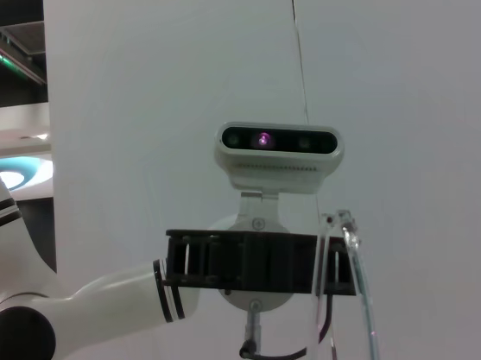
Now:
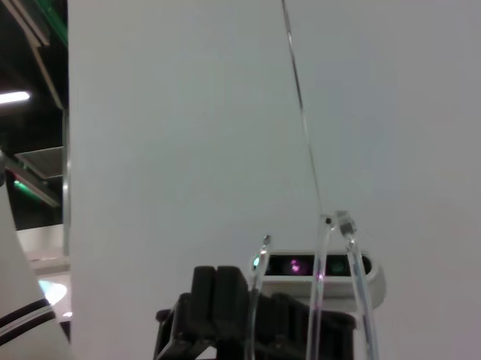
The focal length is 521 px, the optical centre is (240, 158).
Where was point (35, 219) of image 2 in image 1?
[23, 96]
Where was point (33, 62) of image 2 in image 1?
out of view
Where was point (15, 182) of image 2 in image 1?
[0, 57]
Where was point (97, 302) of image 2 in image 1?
[77, 189]
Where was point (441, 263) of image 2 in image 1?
[418, 162]
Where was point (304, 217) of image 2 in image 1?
[285, 113]
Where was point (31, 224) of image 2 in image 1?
[19, 101]
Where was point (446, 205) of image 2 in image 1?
[430, 105]
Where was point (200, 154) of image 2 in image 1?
[181, 43]
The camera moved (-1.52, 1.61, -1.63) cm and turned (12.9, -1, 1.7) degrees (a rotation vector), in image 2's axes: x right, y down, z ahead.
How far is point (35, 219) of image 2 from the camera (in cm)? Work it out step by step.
Match in image 1: (23, 96)
Lens distortion: small
Without the rotation = (23, 96) rotated by (-12.9, 1, -1.7) degrees = (34, 220)
Shift in x = 34 − 35 = -1 px, too small to triangulate
Depth by eye ≈ 550.4 cm
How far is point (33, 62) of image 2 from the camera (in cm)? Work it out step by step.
Match in image 1: out of view, so can't triangulate
Depth by eye ≈ 415.8 cm
